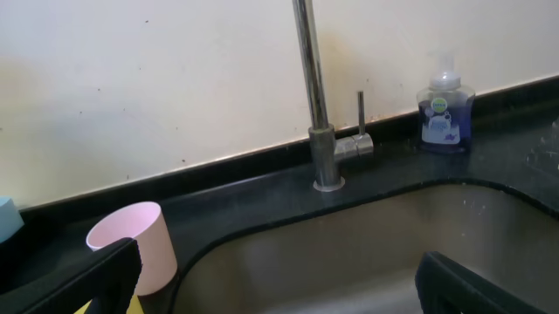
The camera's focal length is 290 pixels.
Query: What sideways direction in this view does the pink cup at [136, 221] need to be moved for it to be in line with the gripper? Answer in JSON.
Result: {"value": "right"}
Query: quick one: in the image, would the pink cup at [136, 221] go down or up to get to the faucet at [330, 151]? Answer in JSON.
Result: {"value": "up"}
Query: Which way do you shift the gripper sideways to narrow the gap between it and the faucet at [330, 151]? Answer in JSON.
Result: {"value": "right"}
